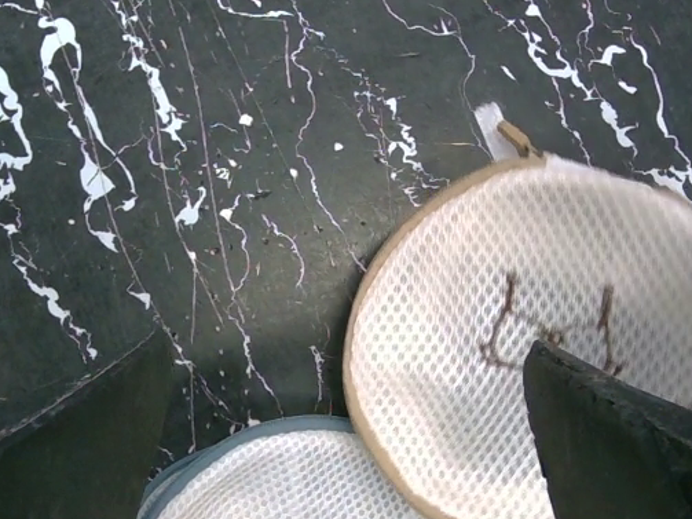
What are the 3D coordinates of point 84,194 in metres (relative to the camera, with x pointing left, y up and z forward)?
(0.128, 0.031, 0.292)

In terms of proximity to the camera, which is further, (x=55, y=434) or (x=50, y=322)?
(x=50, y=322)

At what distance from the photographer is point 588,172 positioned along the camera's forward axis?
22.9 centimetres

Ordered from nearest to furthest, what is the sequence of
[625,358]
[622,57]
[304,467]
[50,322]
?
1. [625,358]
2. [304,467]
3. [50,322]
4. [622,57]

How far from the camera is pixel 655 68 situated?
1.091ft

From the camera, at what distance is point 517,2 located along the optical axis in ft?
1.076

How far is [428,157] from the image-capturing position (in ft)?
1.027

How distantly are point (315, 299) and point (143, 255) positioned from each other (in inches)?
3.42

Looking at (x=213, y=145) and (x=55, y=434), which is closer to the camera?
(x=55, y=434)

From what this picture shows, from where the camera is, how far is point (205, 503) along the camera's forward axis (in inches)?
9.62

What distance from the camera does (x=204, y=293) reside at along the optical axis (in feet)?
0.962

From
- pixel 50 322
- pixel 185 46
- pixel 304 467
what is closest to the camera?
pixel 304 467

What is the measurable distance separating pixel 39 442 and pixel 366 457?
202mm

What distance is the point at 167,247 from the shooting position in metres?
0.294

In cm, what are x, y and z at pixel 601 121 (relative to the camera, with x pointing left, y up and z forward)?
(-14.1, 7.5, 32.6)

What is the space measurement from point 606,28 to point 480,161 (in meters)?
0.108

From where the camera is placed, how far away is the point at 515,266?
9.31 inches

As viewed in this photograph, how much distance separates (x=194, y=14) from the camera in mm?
308

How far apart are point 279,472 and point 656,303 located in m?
0.170

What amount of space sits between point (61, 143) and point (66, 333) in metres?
0.093

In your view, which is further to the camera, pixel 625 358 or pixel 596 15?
pixel 596 15

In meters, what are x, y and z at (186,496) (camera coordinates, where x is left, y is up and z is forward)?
(0.065, -0.097, 0.241)

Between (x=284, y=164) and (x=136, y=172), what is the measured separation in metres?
0.073
